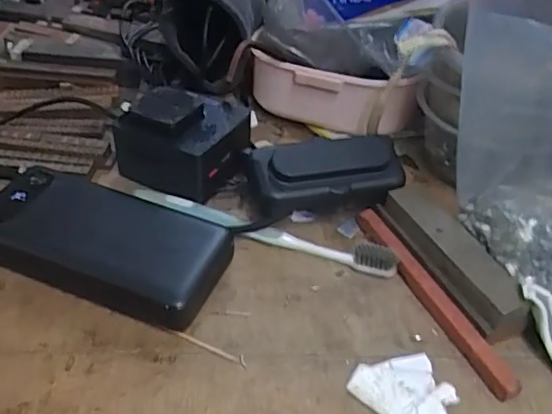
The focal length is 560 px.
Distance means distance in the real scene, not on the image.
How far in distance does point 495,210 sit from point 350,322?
0.418 feet

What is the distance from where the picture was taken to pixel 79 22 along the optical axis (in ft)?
1.82

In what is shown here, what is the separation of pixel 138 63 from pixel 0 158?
0.15m

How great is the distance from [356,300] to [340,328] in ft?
0.08

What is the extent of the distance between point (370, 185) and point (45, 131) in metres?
0.25

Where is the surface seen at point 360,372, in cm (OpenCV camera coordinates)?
(4.5, 8.9, 30.2)

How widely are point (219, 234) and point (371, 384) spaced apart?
0.12m

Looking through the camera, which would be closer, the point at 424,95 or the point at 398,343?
the point at 398,343

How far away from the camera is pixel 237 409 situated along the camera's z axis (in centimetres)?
28.8

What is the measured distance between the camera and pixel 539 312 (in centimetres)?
31.2

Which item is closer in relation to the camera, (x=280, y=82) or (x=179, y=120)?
(x=179, y=120)

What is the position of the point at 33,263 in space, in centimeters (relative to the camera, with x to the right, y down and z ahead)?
(-14.5, 3.4, 33.3)

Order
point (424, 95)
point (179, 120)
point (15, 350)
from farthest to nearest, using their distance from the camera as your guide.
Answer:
point (424, 95)
point (179, 120)
point (15, 350)

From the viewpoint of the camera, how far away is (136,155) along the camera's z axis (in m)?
0.40

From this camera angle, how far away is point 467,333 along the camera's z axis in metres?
0.32

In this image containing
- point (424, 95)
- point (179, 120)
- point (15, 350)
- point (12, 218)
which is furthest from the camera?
point (424, 95)

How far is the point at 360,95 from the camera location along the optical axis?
435mm

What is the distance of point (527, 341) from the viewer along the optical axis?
32.8 cm

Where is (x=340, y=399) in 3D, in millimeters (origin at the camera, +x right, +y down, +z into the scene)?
(34, 101, 295)

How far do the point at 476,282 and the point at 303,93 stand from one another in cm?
21.1

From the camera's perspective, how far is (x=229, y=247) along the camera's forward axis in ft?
1.14

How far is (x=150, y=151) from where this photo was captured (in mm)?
393

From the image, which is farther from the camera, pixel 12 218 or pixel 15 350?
pixel 12 218
